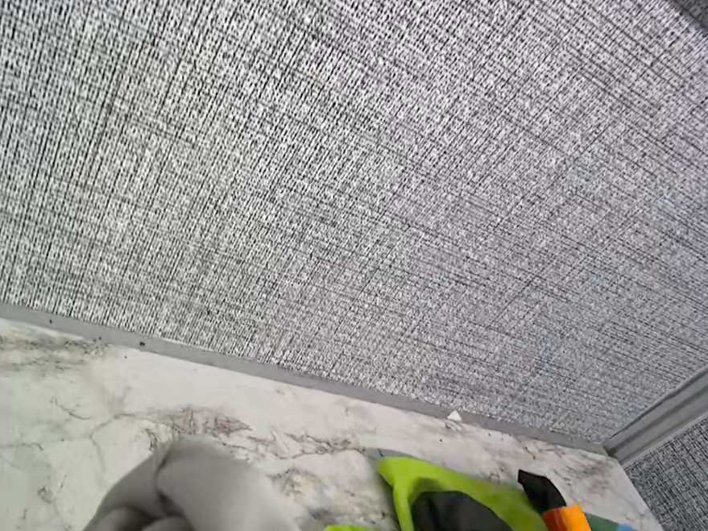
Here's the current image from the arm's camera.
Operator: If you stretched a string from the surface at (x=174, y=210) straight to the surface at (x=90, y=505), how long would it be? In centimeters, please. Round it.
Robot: About 24 cm apart.
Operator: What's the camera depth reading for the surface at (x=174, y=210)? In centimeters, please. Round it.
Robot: About 46 cm.
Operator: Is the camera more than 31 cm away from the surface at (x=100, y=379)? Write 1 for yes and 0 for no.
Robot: 1
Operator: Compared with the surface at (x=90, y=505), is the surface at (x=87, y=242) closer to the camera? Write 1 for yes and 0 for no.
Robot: 0
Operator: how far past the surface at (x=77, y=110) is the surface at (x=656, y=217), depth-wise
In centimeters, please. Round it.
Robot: It's 30 cm farther away.
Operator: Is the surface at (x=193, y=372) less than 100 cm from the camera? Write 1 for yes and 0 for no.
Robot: 1
